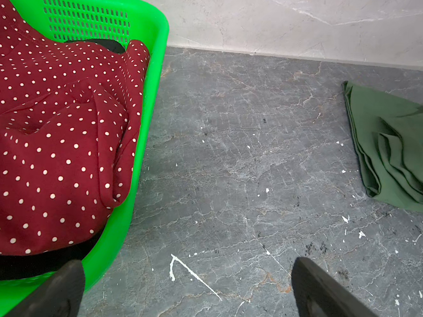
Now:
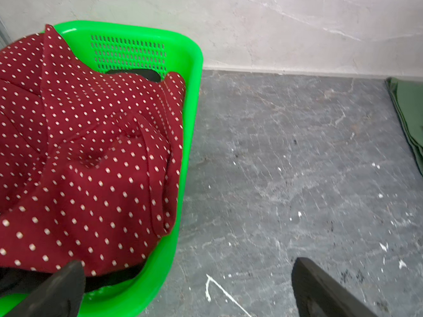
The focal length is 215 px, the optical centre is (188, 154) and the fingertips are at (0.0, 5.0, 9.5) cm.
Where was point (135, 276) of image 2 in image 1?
[86, 255]
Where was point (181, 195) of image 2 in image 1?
[137, 166]
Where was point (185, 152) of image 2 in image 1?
[144, 120]
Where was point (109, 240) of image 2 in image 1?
[49, 214]
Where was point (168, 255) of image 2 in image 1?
[121, 229]
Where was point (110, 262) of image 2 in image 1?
[50, 239]
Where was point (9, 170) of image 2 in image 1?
out of view
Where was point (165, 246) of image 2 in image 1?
[117, 219]
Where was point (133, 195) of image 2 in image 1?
[79, 163]
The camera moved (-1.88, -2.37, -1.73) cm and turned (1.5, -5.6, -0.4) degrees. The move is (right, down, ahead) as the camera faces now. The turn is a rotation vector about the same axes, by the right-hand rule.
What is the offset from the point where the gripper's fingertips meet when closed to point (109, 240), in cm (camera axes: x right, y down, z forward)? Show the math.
Match in image 1: (49, 214)
Lens distortion: small
Corrected for the turn = (49, 214) rotated by (-1.5, 5.6, 0.4) degrees = (76, 216)
Disparity in x = 76 - 109 = -33 px
Pixels from centre = 76 - 188 = -112 px
Depth = (focal length × move right - pixels from centre × move ahead) / disparity = (215 × (-1.88) - (-112) × (-1.73)) / (-33) = (-404.2 - 193.76) / (-33) = -597.96 / (-33) = 18.1 cm
Right of the camera ≈ -6.6 cm
Down from the camera ≈ 6.8 cm
From the fingertips = (right, down, depth) - fingertips = (-6.6, 6.8, 18.1) - (0.0, 5.0, 9.5) = (-6.6, 1.8, 8.6) cm
Between the fingers? no
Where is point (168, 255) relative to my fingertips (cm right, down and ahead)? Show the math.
Match in image 1: (121, 229)
Lens distortion: small
Corrected for the turn = (121, 229) rotated by (-1.5, 5.6, 0.4) degrees = (142, 233)
Disparity in x = 142 - 168 = -26 px
Pixels from centre = 142 - 188 = -46 px
Depth = (focal length × move right - pixels from centre × move ahead) / disparity = (215 × (-1.88) - (-46) × (-1.73)) / (-26) = (-404.2 - 79.58) / (-26) = -483.78 / (-26) = 18.6 cm
Right of the camera ≈ -1.7 cm
Down from the camera ≈ 8.2 cm
From the fingertips = (right, down, depth) - fingertips = (-1.7, 8.2, 18.6) - (0.0, 5.0, 9.5) = (-1.7, 3.2, 9.1) cm
Between the fingers? no
